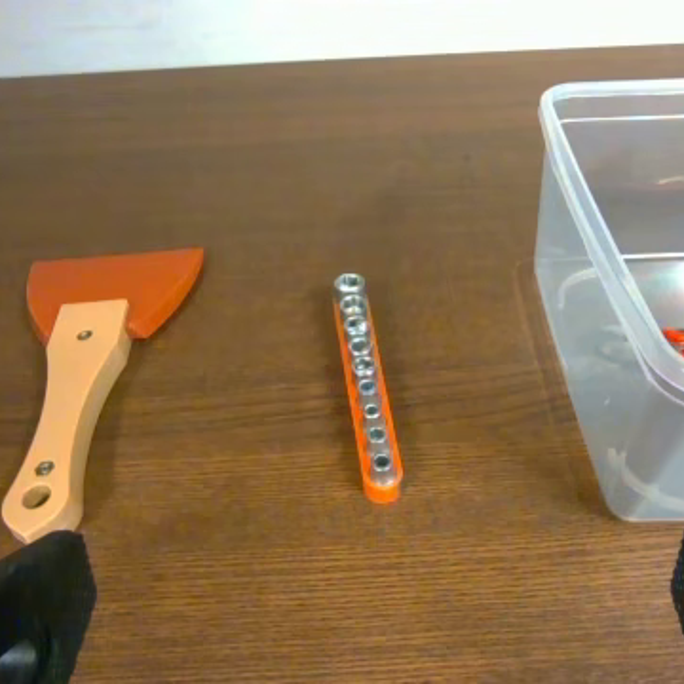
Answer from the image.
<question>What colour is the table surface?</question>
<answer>Dark brown</answer>
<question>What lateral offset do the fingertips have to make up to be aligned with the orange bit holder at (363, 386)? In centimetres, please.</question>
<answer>left: 1.0</answer>
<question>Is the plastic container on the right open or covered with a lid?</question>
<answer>The plastic container is open, with no lid on it.</answer>
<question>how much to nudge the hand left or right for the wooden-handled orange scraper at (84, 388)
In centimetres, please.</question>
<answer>left: 13.5</answer>
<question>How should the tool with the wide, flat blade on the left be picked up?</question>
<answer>Grip it by the handle, not the blade.</answer>
